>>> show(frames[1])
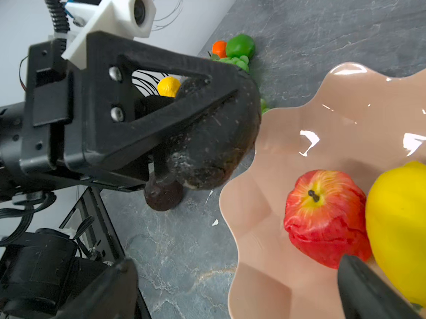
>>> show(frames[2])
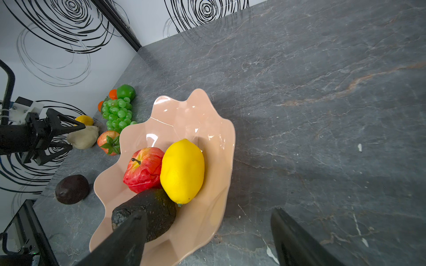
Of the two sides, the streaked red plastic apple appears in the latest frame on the left.
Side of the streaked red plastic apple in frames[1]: right.
